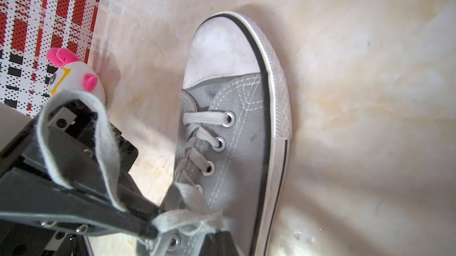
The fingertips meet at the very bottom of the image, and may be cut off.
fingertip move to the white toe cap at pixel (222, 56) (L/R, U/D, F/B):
Right: 0 inches; up: 3 inches; forward: 3 inches.
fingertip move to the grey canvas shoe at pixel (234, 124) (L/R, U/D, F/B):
Right: 0 inches; up: 2 inches; forward: 2 inches.
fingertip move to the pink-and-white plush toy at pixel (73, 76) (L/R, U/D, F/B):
Left: 10 inches; up: 2 inches; forward: 11 inches.
